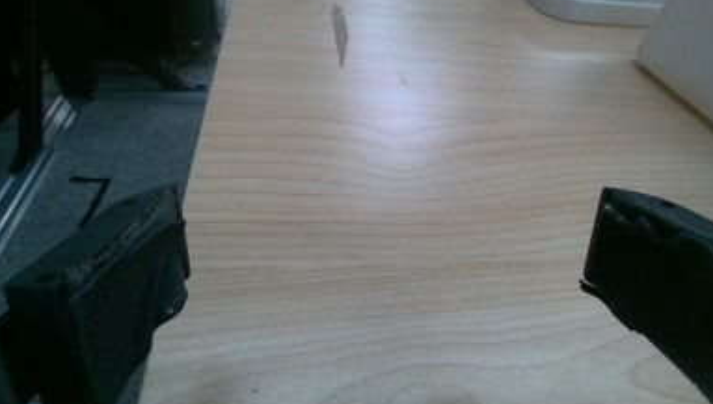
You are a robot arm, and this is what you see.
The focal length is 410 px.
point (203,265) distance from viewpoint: 13.3 cm
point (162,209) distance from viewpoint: 7.9 cm
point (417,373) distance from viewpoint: 11.8 cm
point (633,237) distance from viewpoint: 7.8 cm
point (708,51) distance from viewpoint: 23.8 cm
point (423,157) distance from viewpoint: 18.7 cm
